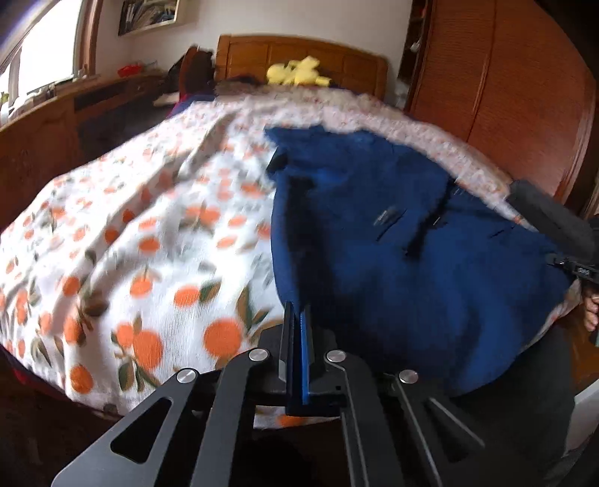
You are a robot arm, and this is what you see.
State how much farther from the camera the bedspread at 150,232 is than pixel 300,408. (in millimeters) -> Depth-wise, the bedspread at 150,232 exceeds pixel 300,408 by 126 mm.
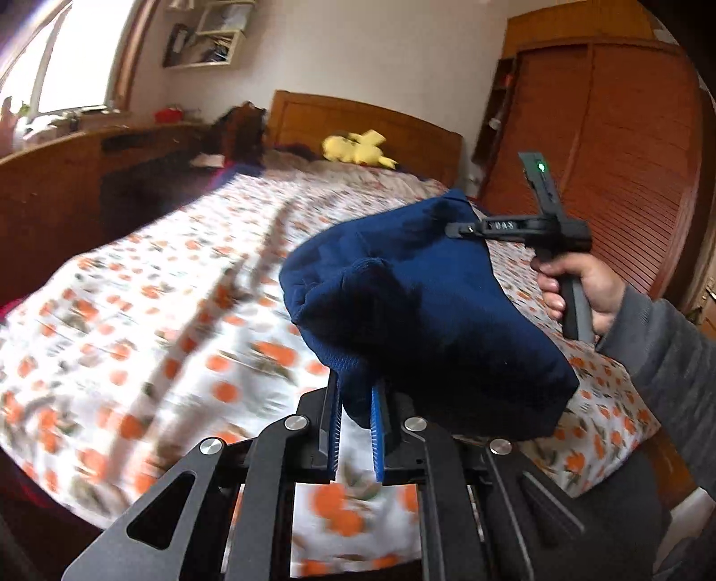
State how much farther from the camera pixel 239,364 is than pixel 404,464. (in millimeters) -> Depth-wise, pixel 239,364 exceeds pixel 404,464 by 168 mm.
